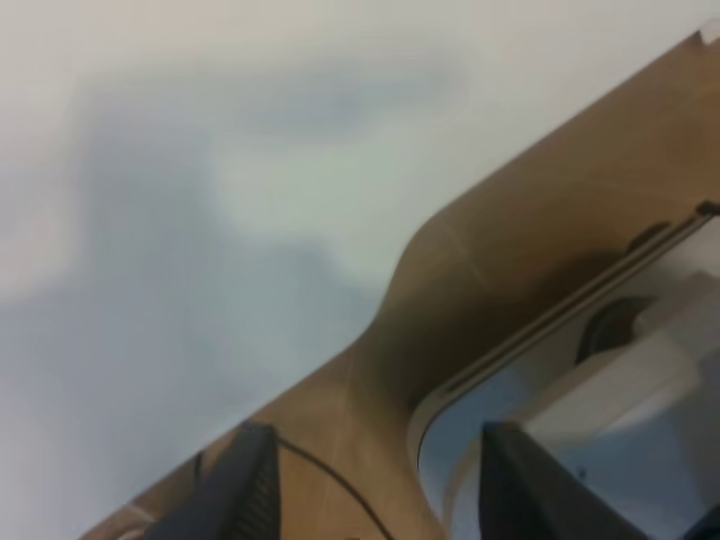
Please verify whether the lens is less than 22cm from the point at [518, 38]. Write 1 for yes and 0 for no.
0
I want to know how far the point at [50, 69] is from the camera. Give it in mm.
~273mm.
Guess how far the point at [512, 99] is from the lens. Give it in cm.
~28.5cm.
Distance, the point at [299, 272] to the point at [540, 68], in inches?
~5.2in.
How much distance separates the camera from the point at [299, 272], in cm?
~28.2cm.
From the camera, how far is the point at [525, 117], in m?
~0.284m.
